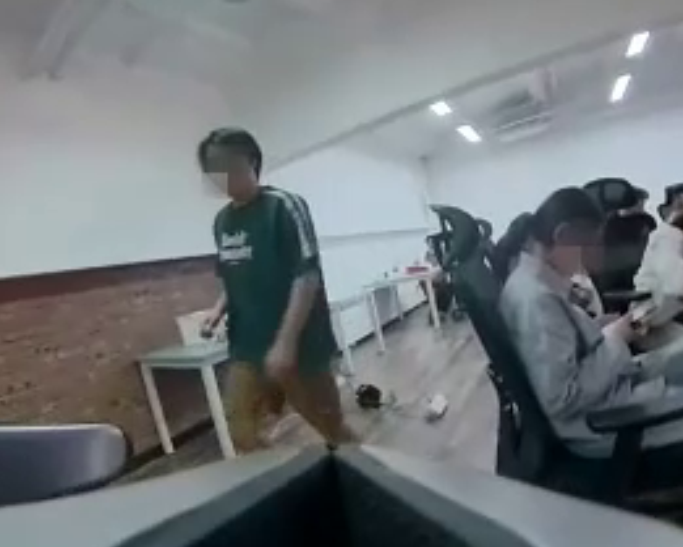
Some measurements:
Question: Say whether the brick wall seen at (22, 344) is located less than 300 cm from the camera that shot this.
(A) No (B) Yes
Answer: B

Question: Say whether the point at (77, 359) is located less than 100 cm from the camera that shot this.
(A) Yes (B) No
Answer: B

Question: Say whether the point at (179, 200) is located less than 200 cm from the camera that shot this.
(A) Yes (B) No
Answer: B

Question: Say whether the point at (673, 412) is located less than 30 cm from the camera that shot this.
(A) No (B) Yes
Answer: A

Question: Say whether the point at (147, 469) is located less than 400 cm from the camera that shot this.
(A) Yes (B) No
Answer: A

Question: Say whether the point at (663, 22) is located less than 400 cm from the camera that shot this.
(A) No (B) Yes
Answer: B

